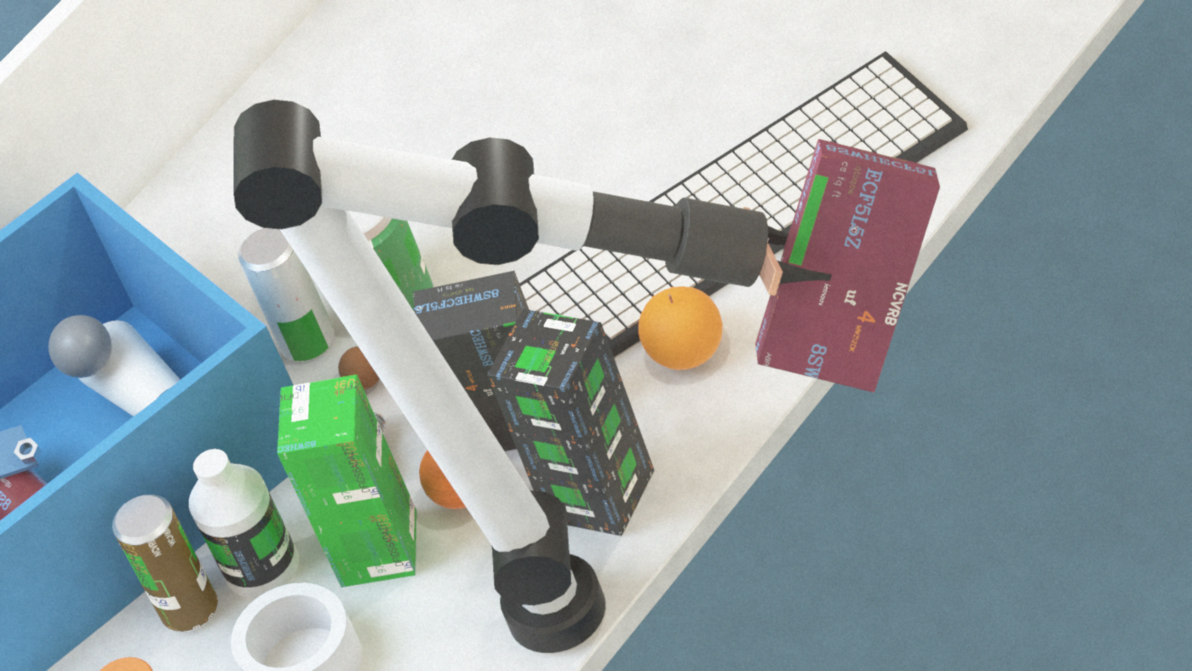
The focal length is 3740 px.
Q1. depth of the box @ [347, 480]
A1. It's 3.12 meters away.

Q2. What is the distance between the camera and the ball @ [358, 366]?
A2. 3.35 meters.

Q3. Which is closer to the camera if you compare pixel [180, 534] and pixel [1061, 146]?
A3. Pixel [180, 534] is closer to the camera.

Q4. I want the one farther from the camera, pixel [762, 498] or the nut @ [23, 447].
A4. Looks like pixel [762, 498].

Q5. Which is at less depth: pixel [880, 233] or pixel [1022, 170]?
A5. The nearer one is pixel [880, 233].

